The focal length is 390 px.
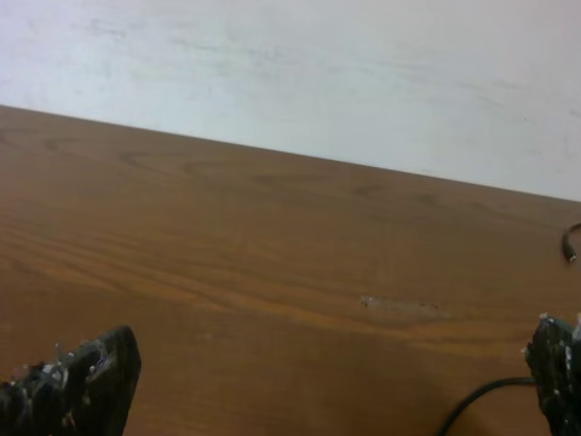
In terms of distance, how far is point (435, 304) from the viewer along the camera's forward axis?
353 millimetres

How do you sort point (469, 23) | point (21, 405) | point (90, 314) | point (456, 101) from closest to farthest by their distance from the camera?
point (21, 405) < point (90, 314) < point (469, 23) < point (456, 101)

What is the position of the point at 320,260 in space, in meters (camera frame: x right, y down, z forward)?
(0.031, 0.043, 0.396)

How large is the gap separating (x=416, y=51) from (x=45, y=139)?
1.742 ft

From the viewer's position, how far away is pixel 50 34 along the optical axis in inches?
24.05

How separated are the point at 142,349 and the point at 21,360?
7.6cm

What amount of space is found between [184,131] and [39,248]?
1.047 feet

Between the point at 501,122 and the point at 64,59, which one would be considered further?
the point at 64,59

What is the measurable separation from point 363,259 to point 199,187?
22.9 centimetres

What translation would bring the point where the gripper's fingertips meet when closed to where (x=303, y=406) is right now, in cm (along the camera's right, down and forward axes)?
(0.0, 9.1, 16.7)

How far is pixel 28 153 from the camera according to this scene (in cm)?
54.2

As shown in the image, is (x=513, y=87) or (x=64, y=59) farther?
(x=64, y=59)

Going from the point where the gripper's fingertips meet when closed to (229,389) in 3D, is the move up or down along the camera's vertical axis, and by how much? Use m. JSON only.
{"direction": "down", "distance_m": 0.081}

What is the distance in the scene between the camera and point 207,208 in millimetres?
462

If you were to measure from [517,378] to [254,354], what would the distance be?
0.202 meters

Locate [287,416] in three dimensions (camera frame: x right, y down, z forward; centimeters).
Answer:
(-0.2, 12.8, 25.6)

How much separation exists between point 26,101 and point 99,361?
0.743 m

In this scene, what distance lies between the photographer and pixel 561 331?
0.076 metres

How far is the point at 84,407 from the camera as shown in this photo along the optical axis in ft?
0.271

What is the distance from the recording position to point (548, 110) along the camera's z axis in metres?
0.520

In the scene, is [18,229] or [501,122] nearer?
[18,229]

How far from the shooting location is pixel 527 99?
1.703ft

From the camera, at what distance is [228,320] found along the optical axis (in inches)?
12.63

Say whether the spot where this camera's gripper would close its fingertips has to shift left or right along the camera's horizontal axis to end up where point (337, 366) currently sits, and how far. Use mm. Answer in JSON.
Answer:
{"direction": "right", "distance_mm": 26}

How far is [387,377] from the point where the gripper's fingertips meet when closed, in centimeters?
21.7

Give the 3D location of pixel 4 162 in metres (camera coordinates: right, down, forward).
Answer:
(-0.351, -0.068, 0.514)

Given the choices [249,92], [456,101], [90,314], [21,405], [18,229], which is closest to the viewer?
[21,405]
